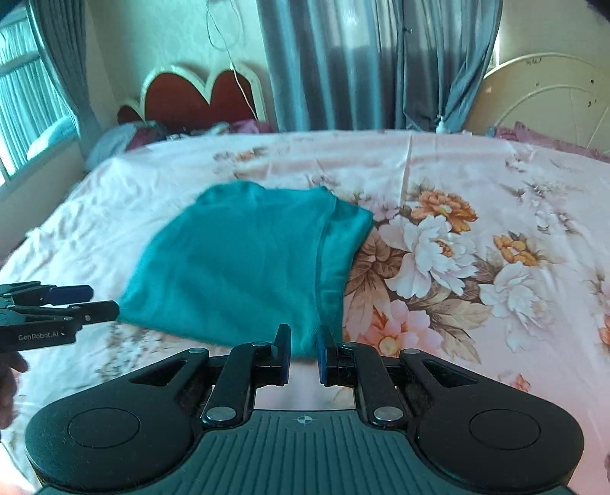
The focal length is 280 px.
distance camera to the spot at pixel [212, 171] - 20.3 in
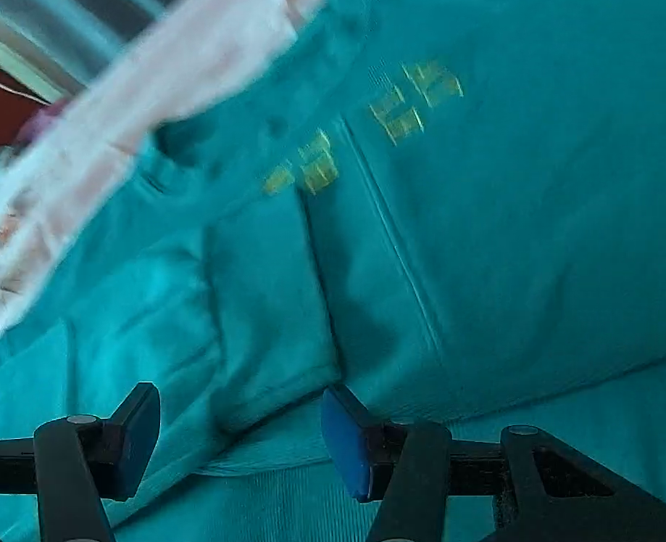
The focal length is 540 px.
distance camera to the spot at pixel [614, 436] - 5.0 in
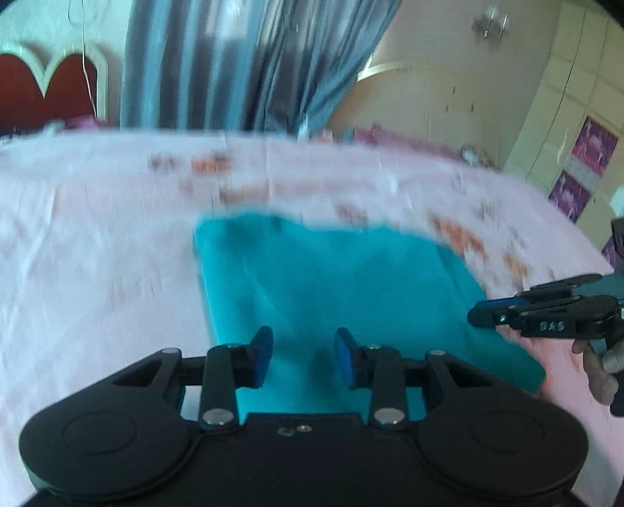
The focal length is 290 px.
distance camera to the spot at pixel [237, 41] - 42.2 in
